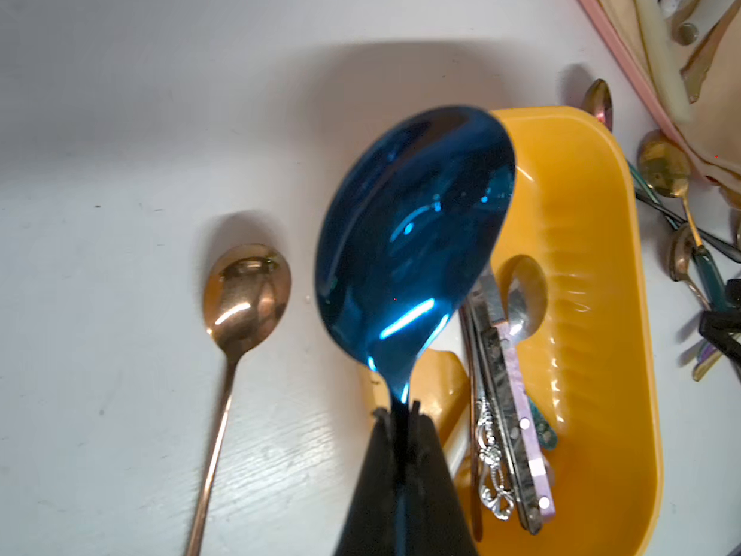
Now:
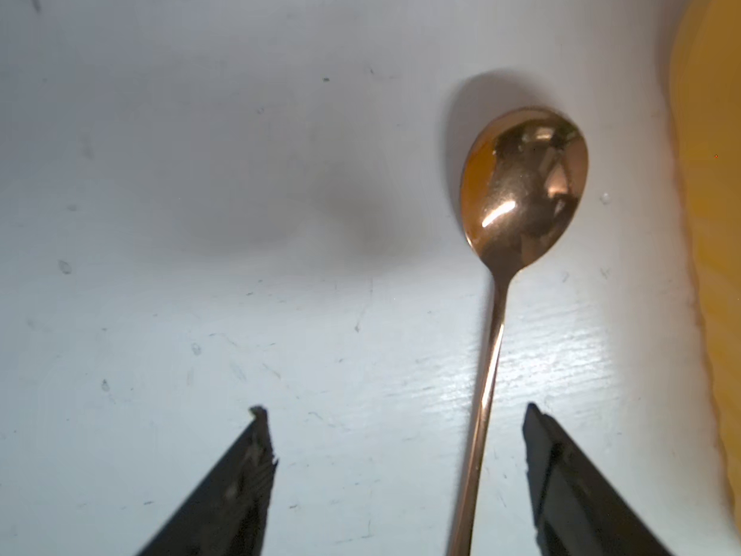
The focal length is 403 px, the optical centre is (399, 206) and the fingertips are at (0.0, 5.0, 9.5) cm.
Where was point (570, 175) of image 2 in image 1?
[276, 291]
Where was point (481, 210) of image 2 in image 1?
[216, 311]
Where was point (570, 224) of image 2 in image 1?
[280, 321]
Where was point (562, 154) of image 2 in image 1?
[269, 277]
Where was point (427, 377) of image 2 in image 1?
[165, 447]
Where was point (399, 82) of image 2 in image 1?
[162, 214]
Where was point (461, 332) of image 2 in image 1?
[198, 404]
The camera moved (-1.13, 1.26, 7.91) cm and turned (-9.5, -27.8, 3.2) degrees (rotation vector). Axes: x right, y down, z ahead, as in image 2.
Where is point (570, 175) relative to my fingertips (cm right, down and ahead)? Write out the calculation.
Match in image 1: (276, 291)
Lens distortion: small
Corrected for the turn = (276, 291) rotated by (9.5, 27.8, -3.2) degrees = (480, 222)
Disparity in x = 480 − 570 = -90 px
Pixels from centre = 480 − 399 = 81 px
Depth = (focal length × move right − pixels from centre × move ahead) ÷ disparity = (403 × (-1.13) − 81 × 7.91) ÷ (-90) = (-455.39 − 640.71) ÷ (-90) = -1096.1 ÷ (-90) = 12.2 cm
Right of the camera = (x − centre x) × depth ÷ focal length = (570 − 399) × 12.2 ÷ 403 = 5.2 cm
Down from the camera = (y − centre y) × depth ÷ focal length = (175 − 206) × 12.2 ÷ 403 = -0.9 cm
From the fingertips = (right, down, depth) − fingertips = (5.2, -0.9, 12.2) − (0.0, 5.0, 9.5) = (5.2, -5.9, 2.7) cm
Is that point where the fingertips would close? no
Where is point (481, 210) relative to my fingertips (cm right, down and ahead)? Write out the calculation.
Match in image 1: (216, 311)
Lens distortion: small
Corrected for the turn = (216, 311) rotated by (9.5, 27.8, -3.2) degrees = (429, 239)
Disparity in x = 429 − 481 = -52 px
Pixels from centre = 429 − 399 = 30 px
Depth = (focal length × move right − pixels from centre × move ahead) ÷ disparity = (403 × (-1.13) − 30 × 7.91) ÷ (-52) = (-455.39 − 237.3) ÷ (-52) = -692.69 ÷ (-52) = 13.3 cm
Right of the camera = (x − centre x) × depth ÷ focal length = (481 − 399) × 13.3 ÷ 403 = 2.7 cm
Down from the camera = (y − centre y) × depth ÷ focal length = (210 − 206) × 13.3 ÷ 403 = 0.1 cm
From the fingertips = (right, down, depth) − fingertips = (2.7, 0.1, 13.3) − (0.0, 5.0, 9.5) = (2.7, -4.9, 3.8) cm
Is that point where the fingertips would close? no
